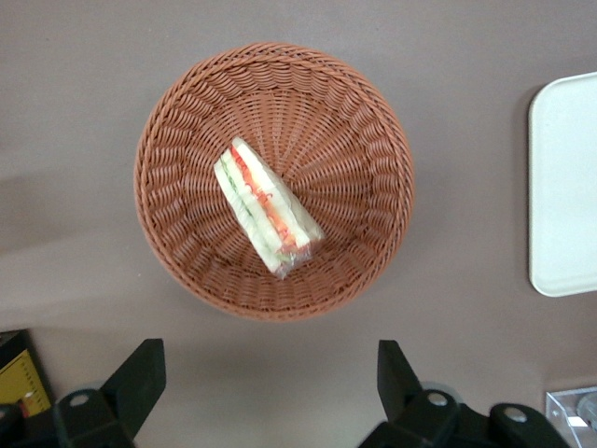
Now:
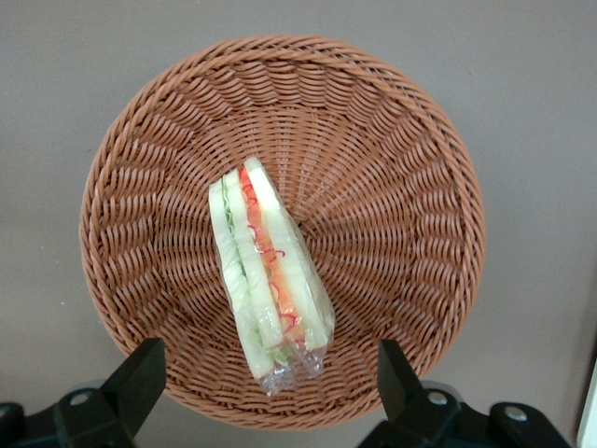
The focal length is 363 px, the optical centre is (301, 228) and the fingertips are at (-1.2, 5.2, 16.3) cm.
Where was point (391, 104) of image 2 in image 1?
[318, 74]
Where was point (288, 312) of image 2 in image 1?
[282, 228]
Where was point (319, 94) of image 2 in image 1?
[269, 80]
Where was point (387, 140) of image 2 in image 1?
[327, 98]
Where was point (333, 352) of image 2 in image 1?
[333, 259]
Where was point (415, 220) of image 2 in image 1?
[364, 150]
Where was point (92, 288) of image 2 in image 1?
[158, 254]
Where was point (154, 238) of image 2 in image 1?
[187, 212]
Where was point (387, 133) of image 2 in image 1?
[324, 93]
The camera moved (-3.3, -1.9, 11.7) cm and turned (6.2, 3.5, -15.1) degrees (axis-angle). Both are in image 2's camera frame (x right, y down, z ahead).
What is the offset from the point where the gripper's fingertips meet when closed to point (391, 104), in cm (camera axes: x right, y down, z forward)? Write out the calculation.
Match in image 1: (318, 74)
Lens distortion: small
Without the rotation = (318, 74) rotated by (-6.2, -3.5, 15.1) degrees = (329, 125)
Parallax in x = 329 - 391 = -62 px
Pixels from centre = 329 - 301 = 28 px
Depth = (focal length * move right - pixels from centre * move ahead) / parallax = (363 * (-3.3) - 28 * 11.7) / (-62) = (-1197.9 - 327.6) / (-62) = -1525.5 / (-62) = 24.6 cm
Right of the camera = (x - centre x) * depth / focal length = (391 - 301) * 24.6 / 363 = 6.1 cm
Down from the camera = (y - centre y) * depth / focal length = (104 - 228) * 24.6 / 363 = -8.4 cm
Offset = (right, down, depth) - fingertips = (6.1, -8.4, 24.6) - (-1.2, 5.2, 16.3) = (7.3, -13.6, 8.3) cm
Between the fingers? no
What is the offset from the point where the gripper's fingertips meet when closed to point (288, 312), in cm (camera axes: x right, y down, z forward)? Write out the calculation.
Match in image 1: (282, 228)
Lens distortion: small
Without the rotation = (282, 228) rotated by (-6.2, -3.5, 15.1) degrees = (255, 259)
Parallax in y = 259 - 312 = -53 px
Pixels from centre = 259 - 228 = 31 px
Depth = (focal length * move down - pixels from centre * move ahead) / parallax = (363 * (-1.9) - 31 * 11.7) / (-53) = (-689.7 - 362.7) / (-53) = -1052.4 / (-53) = 19.9 cm
Right of the camera = (x - centre x) * depth / focal length = (288 - 301) * 19.9 / 363 = -0.7 cm
Down from the camera = (y - centre y) * depth / focal length = (312 - 228) * 19.9 / 363 = 4.6 cm
Offset = (right, down, depth) - fingertips = (-0.7, 4.6, 19.9) - (-1.2, 5.2, 16.3) = (0.5, -0.6, 3.6) cm
Between the fingers? no
